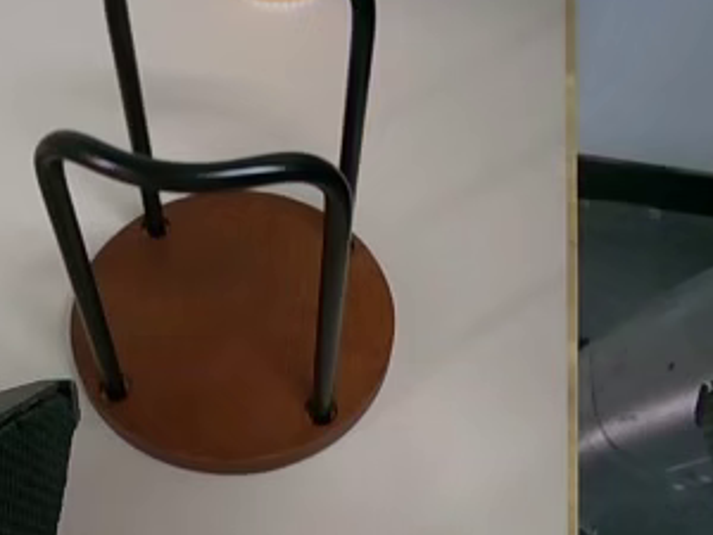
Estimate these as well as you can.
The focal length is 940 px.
Query: the depth at point (15,417), in centimeters? Answer in JSON.
Result: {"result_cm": 8.4}
Query: Figure out whether point (647,403) or point (93,414) is nearer the camera. Answer in JSON.
Result: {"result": "point (93,414)"}
Query: Would point (383,236) be more than 10 centimeters from the camera in this shot? Answer in JSON.
Result: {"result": true}
Query: Estimate, in the real 3D scene, the distance from point (369,277) to point (647,403). Give it in centimeters. Answer in JSON.
Result: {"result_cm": 26.3}
Query: How far away does point (369,277) sit from the point where this was shot, in centimeters? Answer in JSON.
Result: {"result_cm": 31.8}
